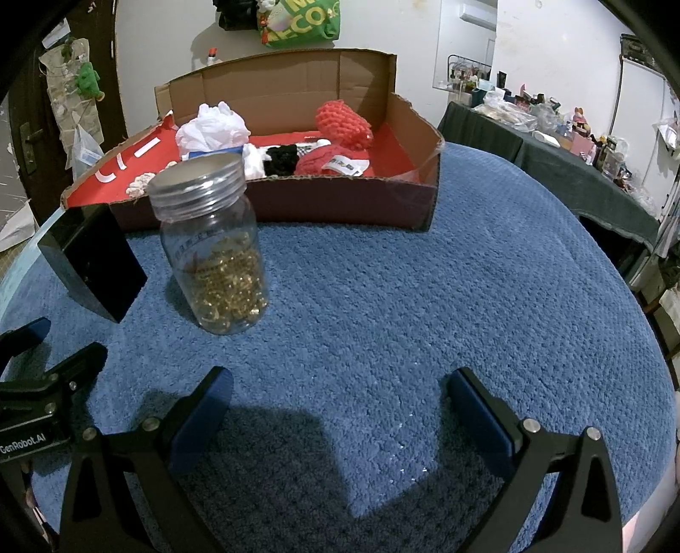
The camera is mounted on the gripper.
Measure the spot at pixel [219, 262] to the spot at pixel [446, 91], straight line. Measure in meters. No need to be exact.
1.37
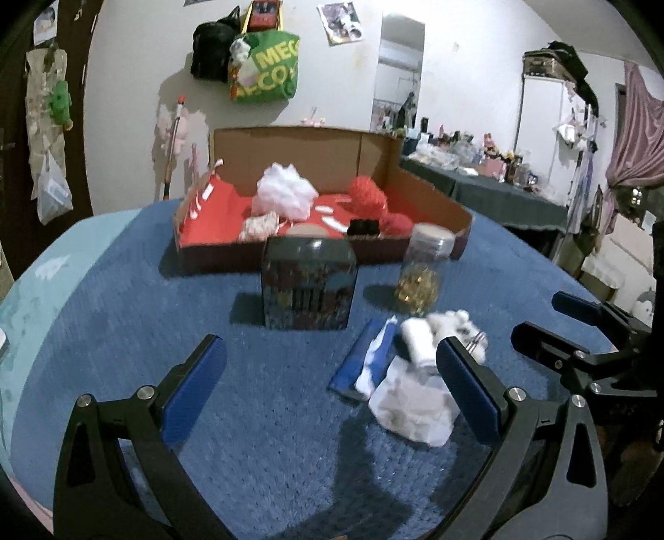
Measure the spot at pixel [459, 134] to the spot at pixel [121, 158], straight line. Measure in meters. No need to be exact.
2.00
